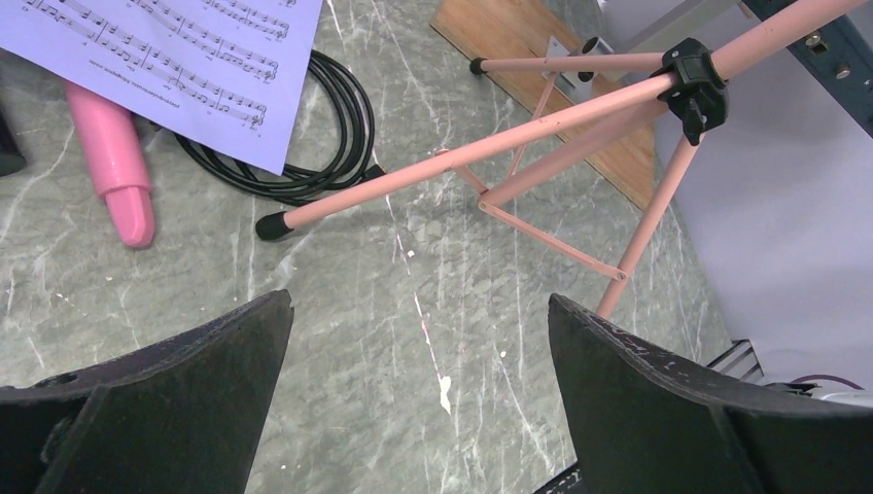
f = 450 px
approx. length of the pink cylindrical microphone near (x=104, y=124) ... 10.4 centimetres
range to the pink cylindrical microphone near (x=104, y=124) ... 28.5 centimetres
